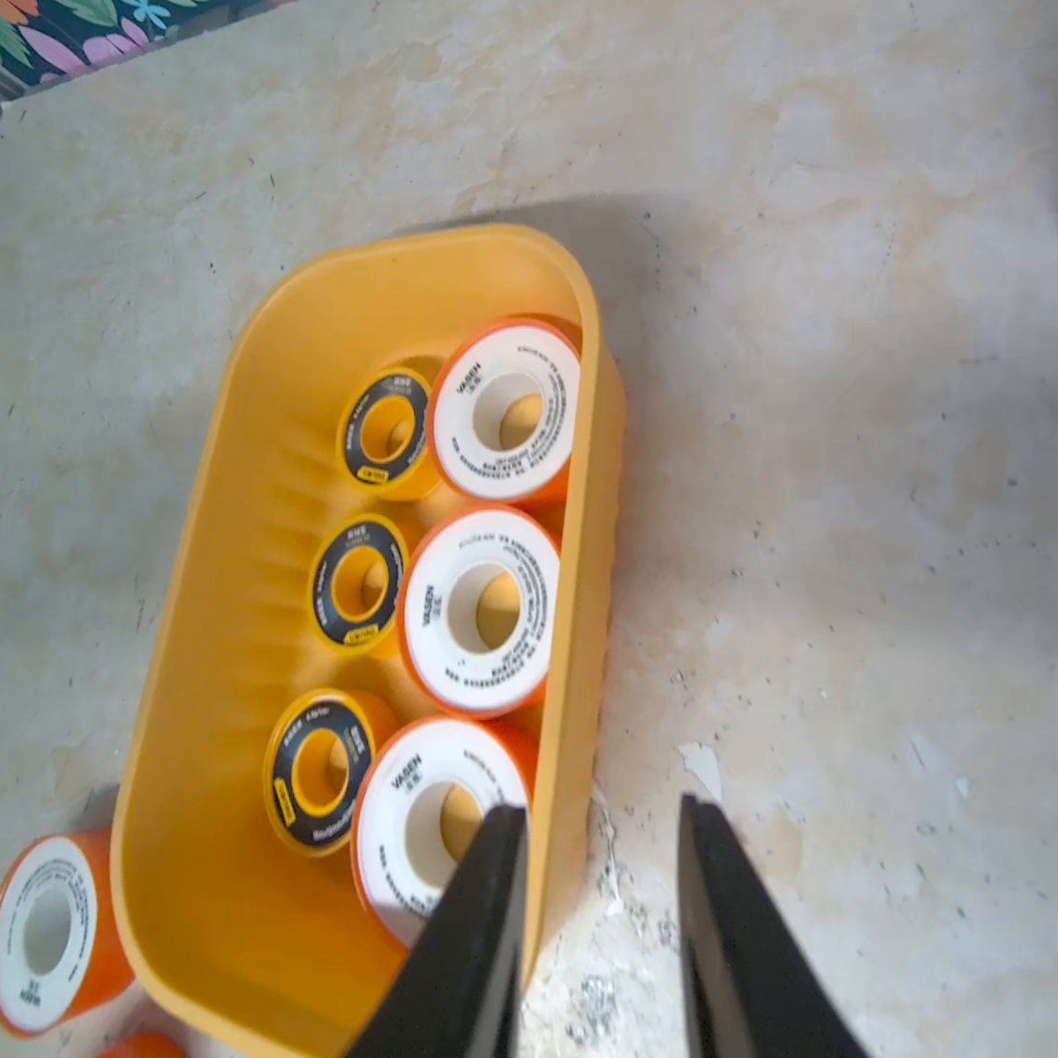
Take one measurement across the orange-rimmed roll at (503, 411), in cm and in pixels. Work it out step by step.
Physical size: about 6.5 cm
Opposite edges: (495, 500), (512, 319)
Size in the image = sqrt((512 - 495)^2 + (500 - 319)^2) = 182 px
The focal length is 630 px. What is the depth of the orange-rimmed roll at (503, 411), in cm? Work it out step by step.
Depth = focal length * physical size / size in the image = 630 * 6.5 / 182 = 22.5 cm
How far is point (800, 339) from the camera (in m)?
0.238
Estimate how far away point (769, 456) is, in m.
0.231
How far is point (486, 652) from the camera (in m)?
0.236
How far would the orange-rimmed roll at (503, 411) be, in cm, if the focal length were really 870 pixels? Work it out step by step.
Depth = focal length * physical size / size in the image = 870 * 6.5 / 182 = 31.1 cm
